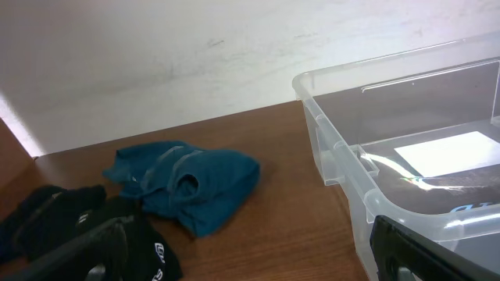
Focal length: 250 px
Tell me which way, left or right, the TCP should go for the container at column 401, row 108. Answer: Right.
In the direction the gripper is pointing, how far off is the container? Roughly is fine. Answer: ~30 centimetres.
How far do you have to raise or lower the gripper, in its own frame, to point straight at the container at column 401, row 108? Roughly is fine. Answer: Down: 5 centimetres.
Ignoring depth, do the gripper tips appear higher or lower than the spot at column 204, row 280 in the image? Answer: Higher.
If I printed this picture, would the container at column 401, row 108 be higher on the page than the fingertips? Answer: Yes.
